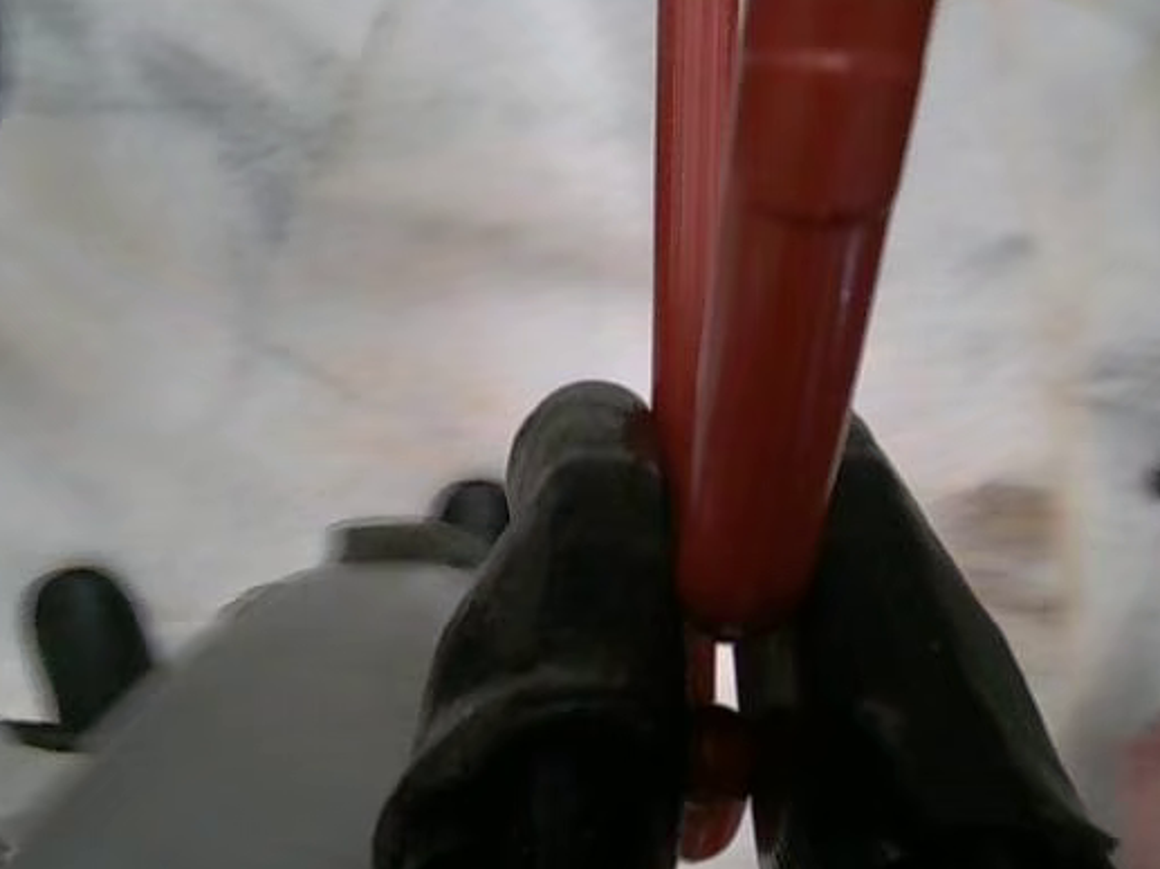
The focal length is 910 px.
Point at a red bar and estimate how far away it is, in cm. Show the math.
Position in the image: (835, 43)
Endpoints: (714, 283), (866, 311)
Size in the image = sqrt((866 - 714)^2 + (311 - 283)^2) = 155 px
Real size: about 1.0 cm
Depth = focal length * real size / size in the image = 910 * 1.0 / 155 = 5.9 cm
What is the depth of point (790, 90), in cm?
6.4
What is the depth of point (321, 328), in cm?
58.9
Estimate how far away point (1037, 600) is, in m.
0.691
